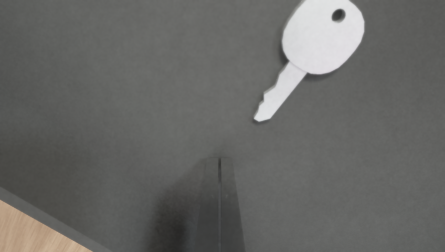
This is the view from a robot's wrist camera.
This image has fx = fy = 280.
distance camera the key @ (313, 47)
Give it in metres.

0.084 m

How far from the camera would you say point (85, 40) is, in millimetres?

87 mm

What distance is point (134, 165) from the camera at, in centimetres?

11.2 cm

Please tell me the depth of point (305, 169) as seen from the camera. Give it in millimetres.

112 mm

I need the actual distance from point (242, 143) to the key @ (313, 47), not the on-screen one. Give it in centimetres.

4.2 cm

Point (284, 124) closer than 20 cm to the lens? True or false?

true

